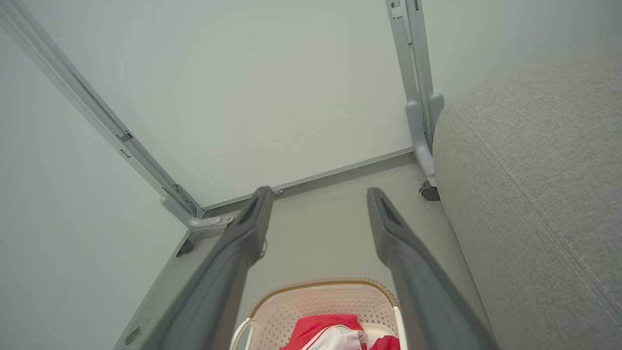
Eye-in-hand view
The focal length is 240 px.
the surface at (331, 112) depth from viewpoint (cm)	77.0
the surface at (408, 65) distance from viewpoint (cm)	66.7
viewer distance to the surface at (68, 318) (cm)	57.6
